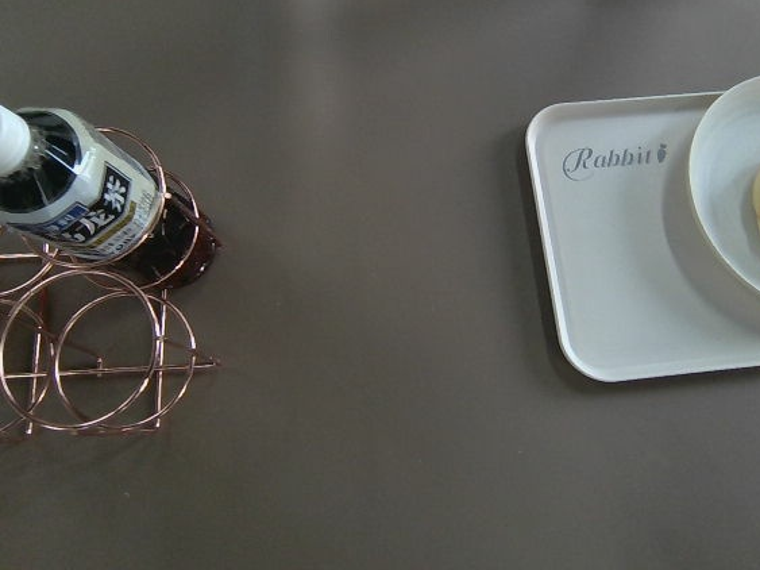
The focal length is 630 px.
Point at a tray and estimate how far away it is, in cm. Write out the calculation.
Position in the image: (645, 303)
Opposite edges: (680, 96), (709, 370)
Span in pixels = sqrt((709 - 680)**2 + (370 - 96)**2) = 276 px
Real span ~ 22.3 cm
Distance from the camera = focal length * real span / span in pixels = 630 * 22.3 / 276 = 50.9 cm
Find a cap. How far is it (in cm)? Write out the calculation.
Position in the image: (14, 127)
Opposite edges: (15, 114), (15, 170)
Span in pixels = 170 - 114 = 56 px
Real span ~ 2.5 cm
Distance from the camera = focal length * real span / span in pixels = 630 * 2.5 / 56 = 28.1 cm
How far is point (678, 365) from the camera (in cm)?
45.6
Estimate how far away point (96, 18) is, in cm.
52.6
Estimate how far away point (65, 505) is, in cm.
41.7
